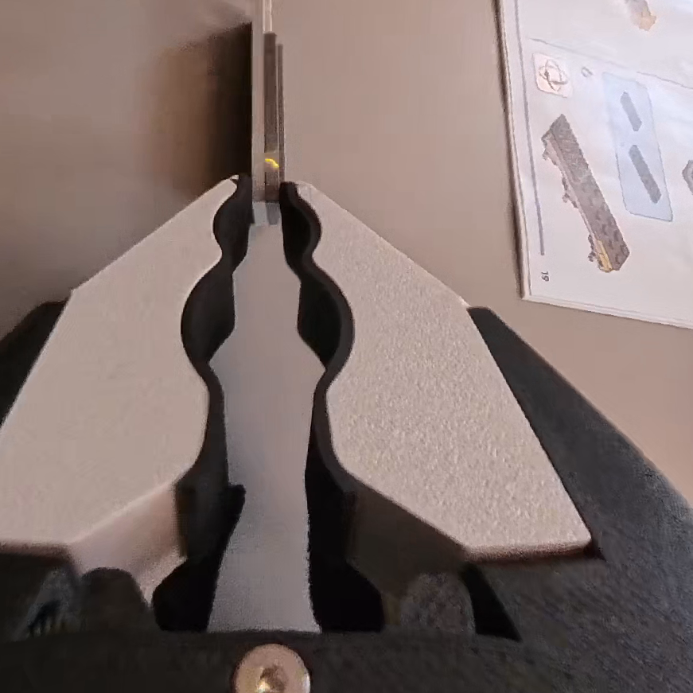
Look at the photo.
(1) depth of point <150, 547>
Report lengths in cm. Round it. Return JSON.
Solution: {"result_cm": 7}
(2) What distance is there between point <174, 392> and point <367, 160>? Report lengths in cm. Round it. Return JSON.
Solution: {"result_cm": 12}
(3) closer one? point <174, 392> / point <158, 177>
Return JSON.
Solution: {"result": "point <174, 392>"}
(4) Can you tell how far point <243, 422> is from the camera? Report lengths in cm. Round it. Return JSON.
Solution: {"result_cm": 15}
(5) please estimate depth for point <169, 254>
Report lengths in cm. Round it. Return JSON.
Solution: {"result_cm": 10}
(6) Determine whether point <97, 631> or point <367, 160> is closer to the camera. Return JSON.
Solution: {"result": "point <97, 631>"}
(7) Please determine how far apart point <97, 631> and point <243, 422> are. Report lengths in cm. Round it. Return JSON.
Solution: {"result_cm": 10}
(8) In three-dimensional space, how far apart are point <150, 547> and point <169, 254>? Report lengths in cm. Round it. Return JSON.
Solution: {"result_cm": 5}
